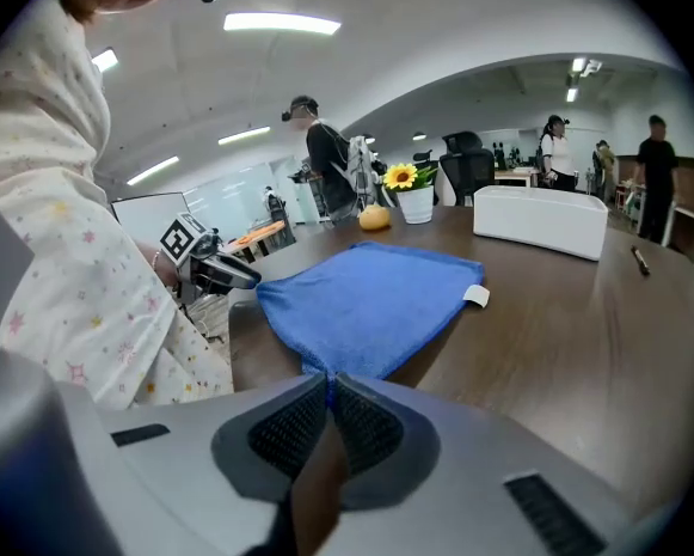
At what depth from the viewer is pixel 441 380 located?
121 mm

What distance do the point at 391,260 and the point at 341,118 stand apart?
4204mm

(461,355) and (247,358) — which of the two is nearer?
(461,355)

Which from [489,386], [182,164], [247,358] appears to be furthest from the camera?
[182,164]

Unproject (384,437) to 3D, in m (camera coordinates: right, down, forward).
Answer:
(0.017, 0.069, 0.062)

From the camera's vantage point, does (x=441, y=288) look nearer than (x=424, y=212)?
Yes

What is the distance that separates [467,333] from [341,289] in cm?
16.4

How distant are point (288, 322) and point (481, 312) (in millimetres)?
226

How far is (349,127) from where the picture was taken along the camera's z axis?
311.8 centimetres

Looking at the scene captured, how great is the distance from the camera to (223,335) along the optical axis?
1.59 meters

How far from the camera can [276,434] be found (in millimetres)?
57

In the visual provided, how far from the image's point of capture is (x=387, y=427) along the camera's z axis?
62 millimetres

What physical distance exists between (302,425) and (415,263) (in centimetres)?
27.4

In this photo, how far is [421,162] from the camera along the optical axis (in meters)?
2.37

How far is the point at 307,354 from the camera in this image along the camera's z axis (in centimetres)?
15.6

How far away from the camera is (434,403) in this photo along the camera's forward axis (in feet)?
0.21

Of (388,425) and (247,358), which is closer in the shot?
(388,425)

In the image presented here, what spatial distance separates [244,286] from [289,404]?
287mm

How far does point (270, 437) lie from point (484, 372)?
0.502 ft

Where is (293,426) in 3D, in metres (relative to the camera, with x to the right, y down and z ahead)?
(-0.024, 0.070, 0.068)

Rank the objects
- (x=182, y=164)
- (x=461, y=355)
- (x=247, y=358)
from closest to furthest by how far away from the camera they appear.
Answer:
(x=461, y=355)
(x=247, y=358)
(x=182, y=164)

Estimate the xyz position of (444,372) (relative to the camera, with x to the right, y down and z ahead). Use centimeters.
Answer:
(8.0, 7.5, 12.7)

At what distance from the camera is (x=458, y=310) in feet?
0.59
